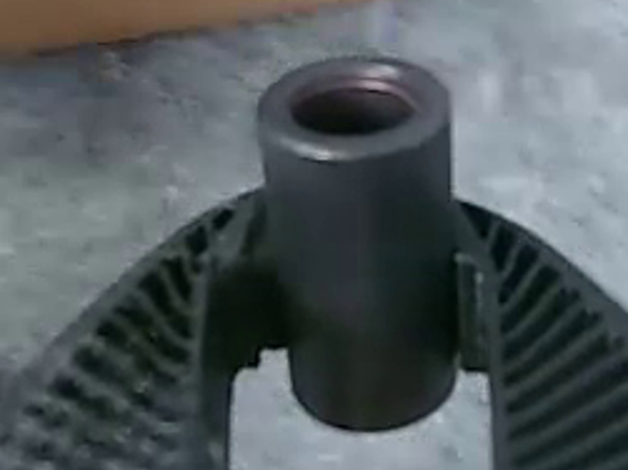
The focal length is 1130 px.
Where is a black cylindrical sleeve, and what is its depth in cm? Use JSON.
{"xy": [359, 321], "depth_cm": 11.8}
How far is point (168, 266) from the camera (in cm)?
11.4
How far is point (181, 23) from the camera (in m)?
0.278
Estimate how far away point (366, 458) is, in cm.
23.8
